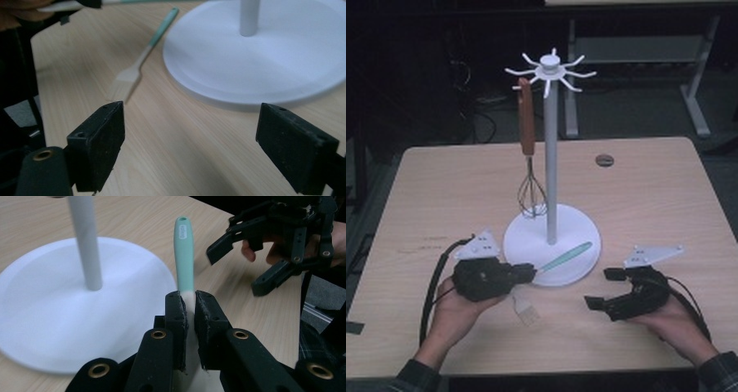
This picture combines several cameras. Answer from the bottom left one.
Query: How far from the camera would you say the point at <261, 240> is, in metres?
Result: 0.238 metres
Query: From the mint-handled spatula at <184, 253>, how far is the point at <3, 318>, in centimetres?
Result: 19.0 centimetres
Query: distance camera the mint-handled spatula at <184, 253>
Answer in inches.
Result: 5.3 inches
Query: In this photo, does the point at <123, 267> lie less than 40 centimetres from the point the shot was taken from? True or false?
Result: true
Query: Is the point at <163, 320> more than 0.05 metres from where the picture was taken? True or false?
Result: true
